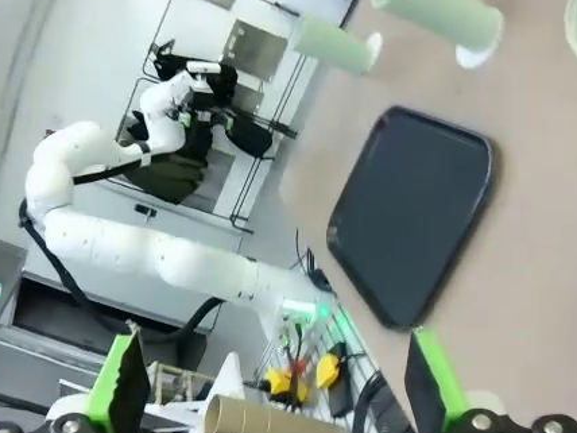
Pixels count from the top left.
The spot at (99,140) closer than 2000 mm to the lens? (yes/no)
Yes
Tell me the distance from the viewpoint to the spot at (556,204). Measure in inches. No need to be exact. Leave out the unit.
16
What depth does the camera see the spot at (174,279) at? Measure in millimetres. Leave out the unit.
968
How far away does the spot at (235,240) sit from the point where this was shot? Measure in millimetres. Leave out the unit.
4631
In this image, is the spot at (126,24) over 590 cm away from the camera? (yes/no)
No
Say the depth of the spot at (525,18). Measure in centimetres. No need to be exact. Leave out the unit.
52
